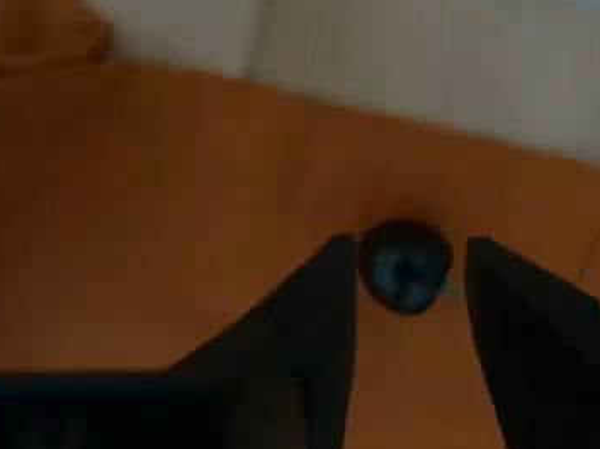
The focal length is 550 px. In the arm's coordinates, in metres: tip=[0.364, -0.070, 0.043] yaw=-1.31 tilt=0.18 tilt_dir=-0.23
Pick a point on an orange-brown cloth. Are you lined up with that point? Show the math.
Orange-brown cloth: pixel (73, 206)
Where the gripper would land: (385, 208)
Error right in the image ≈ -0.083 m
Error up in the image ≈ 0.004 m
Image right, in the arm's axes = (cos(yaw), sin(yaw)) = (cos(-1.31), sin(-1.31)) = (0.258, -0.966)
Image up, in the arm's axes = (-sin(yaw), cos(yaw)) = (0.966, 0.258)
Move = error right * image right + error up * image up = -0.083 * (0.258, -0.966) + 0.004 * (0.966, 0.258) = (-0.018, 0.081) m
Target = tip + move = (0.364, -0.070) + (-0.018, 0.081) = (0.346, 0.011) m
Distance to move = sqrt((-0.018)^2 + 0.081^2) = 0.083 m
Lined up (within 0.02 m)? 0.083 >= 0.02, so no
